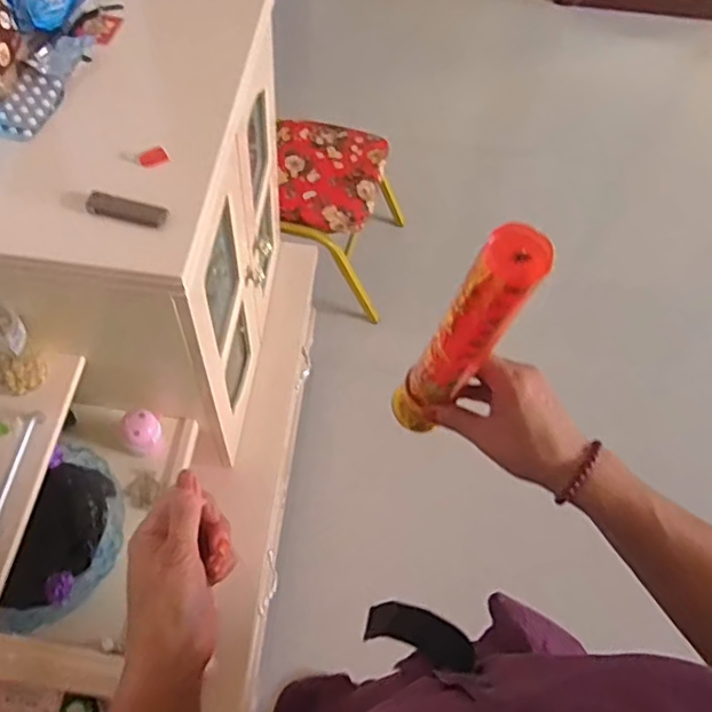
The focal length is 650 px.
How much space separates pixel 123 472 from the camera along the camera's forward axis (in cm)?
85.3

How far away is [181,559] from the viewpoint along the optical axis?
393mm

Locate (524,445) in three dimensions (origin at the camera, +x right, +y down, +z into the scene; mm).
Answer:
(111, 58, 450)

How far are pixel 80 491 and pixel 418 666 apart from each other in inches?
19.55

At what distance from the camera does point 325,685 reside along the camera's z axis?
1.714 ft

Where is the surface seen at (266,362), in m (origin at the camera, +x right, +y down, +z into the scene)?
(-0.165, 0.009, 1.157)

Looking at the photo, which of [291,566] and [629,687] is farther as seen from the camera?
[291,566]

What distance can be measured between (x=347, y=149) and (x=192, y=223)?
915mm

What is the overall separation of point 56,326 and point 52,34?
0.343 metres

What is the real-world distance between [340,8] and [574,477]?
2.300m

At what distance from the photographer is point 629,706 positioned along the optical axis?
29.1 cm

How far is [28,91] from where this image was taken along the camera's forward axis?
0.657 meters

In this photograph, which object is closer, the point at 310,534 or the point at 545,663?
the point at 545,663

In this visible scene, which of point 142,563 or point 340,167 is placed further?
point 340,167

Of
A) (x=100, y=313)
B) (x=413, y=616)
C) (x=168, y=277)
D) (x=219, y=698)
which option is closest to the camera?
(x=413, y=616)

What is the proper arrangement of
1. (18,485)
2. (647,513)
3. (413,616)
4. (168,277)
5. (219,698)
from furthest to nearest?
(219,698) > (18,485) > (168,277) > (413,616) > (647,513)

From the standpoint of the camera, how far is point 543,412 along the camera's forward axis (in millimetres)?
448

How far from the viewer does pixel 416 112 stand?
237.7cm

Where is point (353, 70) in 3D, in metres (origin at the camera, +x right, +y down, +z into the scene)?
(-0.016, -1.075, 2.345)

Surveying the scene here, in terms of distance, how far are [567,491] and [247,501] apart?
71.6cm

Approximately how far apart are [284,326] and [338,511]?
40.3 centimetres

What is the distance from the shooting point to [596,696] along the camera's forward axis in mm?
303

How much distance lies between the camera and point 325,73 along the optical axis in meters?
2.343
